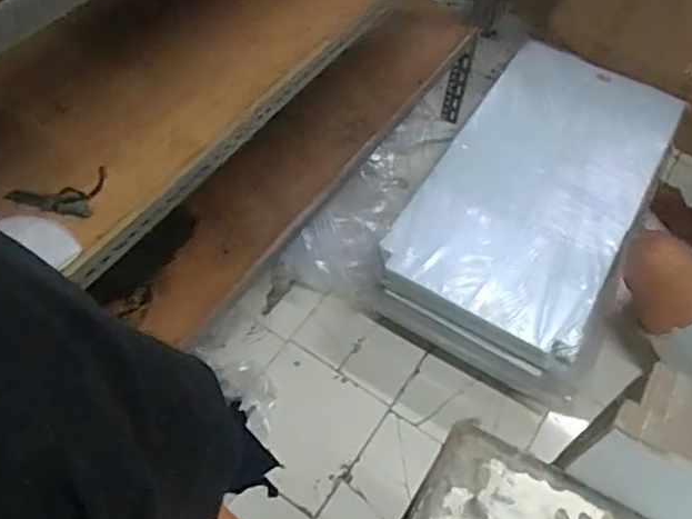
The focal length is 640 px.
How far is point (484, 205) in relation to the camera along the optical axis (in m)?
1.440

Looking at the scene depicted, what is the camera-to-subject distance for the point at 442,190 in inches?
58.24

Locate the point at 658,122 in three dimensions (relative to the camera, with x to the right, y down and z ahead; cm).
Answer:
(81.8, -35.9, 169.2)

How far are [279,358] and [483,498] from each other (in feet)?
3.123

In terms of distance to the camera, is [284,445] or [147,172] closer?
[147,172]

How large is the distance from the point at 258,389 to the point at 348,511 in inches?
12.86

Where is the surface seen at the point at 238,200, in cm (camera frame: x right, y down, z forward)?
(-20.7, -11.3, 121.8)

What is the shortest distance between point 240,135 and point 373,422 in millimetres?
778

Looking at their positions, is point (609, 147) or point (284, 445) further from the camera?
point (609, 147)

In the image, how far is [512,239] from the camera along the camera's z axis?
1.426 metres

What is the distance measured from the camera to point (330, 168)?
4.492ft

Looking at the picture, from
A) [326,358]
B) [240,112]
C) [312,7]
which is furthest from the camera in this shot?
[326,358]

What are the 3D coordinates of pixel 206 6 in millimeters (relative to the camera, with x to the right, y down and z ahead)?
(-229, -414, 1031)

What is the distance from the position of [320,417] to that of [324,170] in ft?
1.815

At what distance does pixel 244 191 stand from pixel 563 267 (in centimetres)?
70.9

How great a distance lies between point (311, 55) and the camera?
1.027 meters

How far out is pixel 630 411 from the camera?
1.710 ft

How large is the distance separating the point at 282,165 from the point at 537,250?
1.938 ft

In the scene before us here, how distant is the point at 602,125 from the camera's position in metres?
1.629

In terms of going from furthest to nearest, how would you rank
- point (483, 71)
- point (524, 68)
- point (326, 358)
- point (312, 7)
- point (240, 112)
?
point (483, 71)
point (524, 68)
point (326, 358)
point (312, 7)
point (240, 112)

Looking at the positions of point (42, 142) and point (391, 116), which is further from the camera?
point (391, 116)

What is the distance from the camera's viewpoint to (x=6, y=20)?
0.517 metres

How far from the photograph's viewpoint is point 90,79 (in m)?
0.889
